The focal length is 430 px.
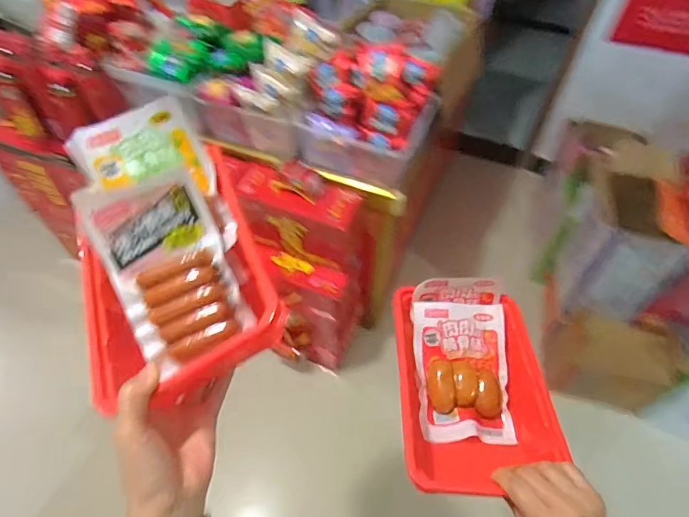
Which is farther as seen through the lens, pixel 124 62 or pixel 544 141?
pixel 544 141

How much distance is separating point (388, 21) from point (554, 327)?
3.776 feet

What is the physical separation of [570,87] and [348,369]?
1593mm

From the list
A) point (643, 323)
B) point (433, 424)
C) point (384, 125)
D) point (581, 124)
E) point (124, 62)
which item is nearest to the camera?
point (433, 424)

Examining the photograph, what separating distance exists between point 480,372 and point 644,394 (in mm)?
1221

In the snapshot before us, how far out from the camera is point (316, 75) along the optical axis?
1067 millimetres

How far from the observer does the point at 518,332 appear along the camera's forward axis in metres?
0.535

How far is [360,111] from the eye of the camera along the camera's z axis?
1.037 metres

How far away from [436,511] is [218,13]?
5.186 feet

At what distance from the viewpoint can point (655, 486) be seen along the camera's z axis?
1.538 metres

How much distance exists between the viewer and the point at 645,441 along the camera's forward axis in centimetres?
142.7

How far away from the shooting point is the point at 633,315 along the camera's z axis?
4.318ft

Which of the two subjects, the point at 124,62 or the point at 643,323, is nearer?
the point at 124,62

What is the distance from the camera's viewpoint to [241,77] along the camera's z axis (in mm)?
1115

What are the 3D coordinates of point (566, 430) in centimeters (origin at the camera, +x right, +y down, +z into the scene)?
(84.3, 65.4, 161.8)

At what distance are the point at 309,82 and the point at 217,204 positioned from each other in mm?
737

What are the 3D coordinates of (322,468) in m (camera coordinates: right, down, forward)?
(-0.068, 0.658, 1.336)

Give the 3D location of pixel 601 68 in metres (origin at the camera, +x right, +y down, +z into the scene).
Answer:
(1.075, -0.798, 1.783)

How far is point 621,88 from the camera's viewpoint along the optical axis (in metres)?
1.774

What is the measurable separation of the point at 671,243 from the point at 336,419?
43.00 inches

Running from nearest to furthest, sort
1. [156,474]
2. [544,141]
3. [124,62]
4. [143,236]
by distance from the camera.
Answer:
1. [156,474]
2. [143,236]
3. [124,62]
4. [544,141]

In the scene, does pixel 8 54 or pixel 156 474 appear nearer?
pixel 156 474

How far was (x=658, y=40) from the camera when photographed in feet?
5.176
